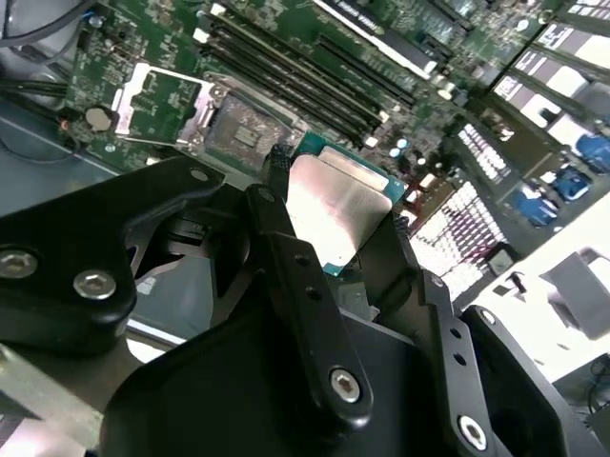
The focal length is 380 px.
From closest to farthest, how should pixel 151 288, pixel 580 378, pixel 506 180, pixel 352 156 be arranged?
pixel 352 156 → pixel 506 180 → pixel 151 288 → pixel 580 378

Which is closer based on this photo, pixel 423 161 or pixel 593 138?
pixel 593 138

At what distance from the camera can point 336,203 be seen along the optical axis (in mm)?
145

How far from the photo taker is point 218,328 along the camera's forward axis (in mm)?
71

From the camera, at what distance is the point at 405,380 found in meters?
0.079

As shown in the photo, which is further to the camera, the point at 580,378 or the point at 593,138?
the point at 580,378

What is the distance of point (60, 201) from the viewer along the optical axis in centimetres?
7.6

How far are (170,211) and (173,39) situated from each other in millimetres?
242

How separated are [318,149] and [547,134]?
0.525 feet

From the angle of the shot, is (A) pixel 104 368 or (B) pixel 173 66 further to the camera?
(B) pixel 173 66

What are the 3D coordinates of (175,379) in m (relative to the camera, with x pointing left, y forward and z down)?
(0.020, 0.058, 0.023)

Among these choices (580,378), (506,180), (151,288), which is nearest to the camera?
(506,180)

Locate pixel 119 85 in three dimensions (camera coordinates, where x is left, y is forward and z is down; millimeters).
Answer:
(148, 302, -114)

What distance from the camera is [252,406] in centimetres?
6.0

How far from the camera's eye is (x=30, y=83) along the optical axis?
311mm

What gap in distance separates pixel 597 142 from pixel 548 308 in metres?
0.333

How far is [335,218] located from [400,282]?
3.8 centimetres

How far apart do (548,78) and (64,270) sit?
1.134ft

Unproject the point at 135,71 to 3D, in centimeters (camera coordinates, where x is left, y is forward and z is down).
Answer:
(11.2, 25.1, -10.4)

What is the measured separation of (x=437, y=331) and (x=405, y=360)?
0.011 m

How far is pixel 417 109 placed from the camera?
305mm

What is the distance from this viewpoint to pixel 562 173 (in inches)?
8.35

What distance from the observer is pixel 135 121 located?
0.319m
